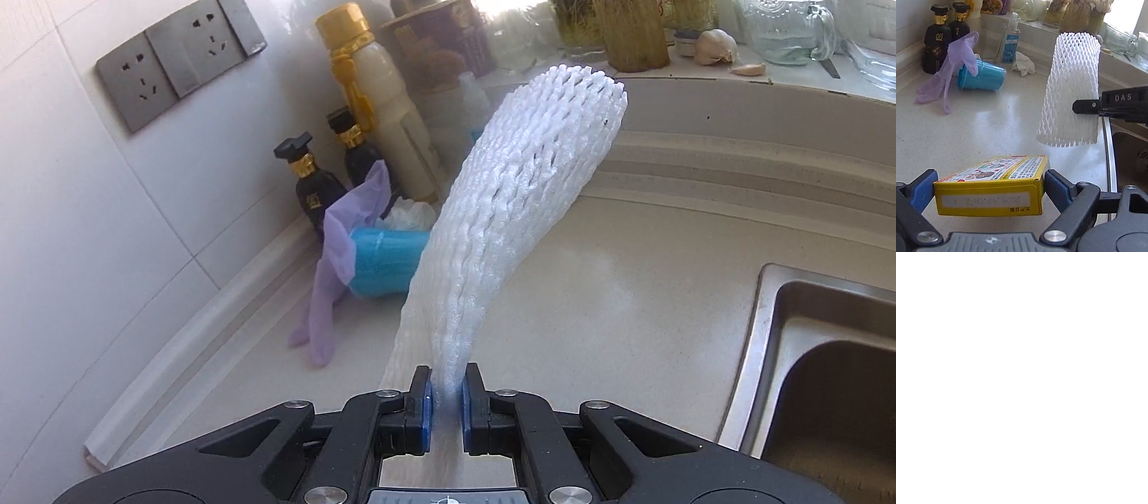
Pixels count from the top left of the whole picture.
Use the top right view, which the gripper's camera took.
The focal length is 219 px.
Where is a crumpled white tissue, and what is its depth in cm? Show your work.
Location: (1023, 63)
Edges: (1014, 61), (1035, 71)
Apparent size = √((1035 − 1014)² + (71 − 61)²) = 23 px
Physical size ≈ 4.9 cm
Distance = focal length × physical size / apparent size = 219 × 4.9 / 23 = 46.7 cm
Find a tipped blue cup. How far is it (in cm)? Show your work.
Location: (983, 75)
Edges: (958, 72), (1005, 74)
Apparent size = √((1005 − 958)² + (74 − 72)²) = 47 px
Physical size ≈ 7.8 cm
Distance = focal length × physical size / apparent size = 219 × 7.8 / 47 = 36.3 cm
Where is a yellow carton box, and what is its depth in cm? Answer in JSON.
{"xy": [992, 184], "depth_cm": 11.7}
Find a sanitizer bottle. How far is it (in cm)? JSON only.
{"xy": [1010, 42], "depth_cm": 44.1}
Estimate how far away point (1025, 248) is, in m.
0.055
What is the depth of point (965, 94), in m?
0.370
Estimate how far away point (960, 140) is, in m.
0.295
